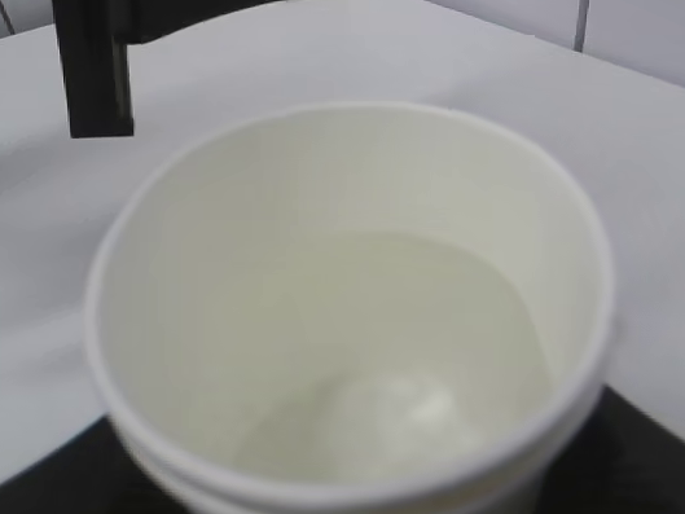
I want to know how far the surface at (663, 92) is from the surface at (240, 45).
0.333 m
The surface at (628, 352) and the surface at (446, 34): which is further from the camera?
The surface at (446, 34)
Distance of the surface at (405, 232) from the lens?
0.122 m
hey which is further back, the surface at (575, 18) or the surface at (240, 45)
The surface at (240, 45)
Which sits in front relative to the camera, the surface at (320, 143) or the surface at (663, 92)?
The surface at (320, 143)
Straight-line distance, the surface at (320, 143) to the surface at (628, 352)?
0.175 m
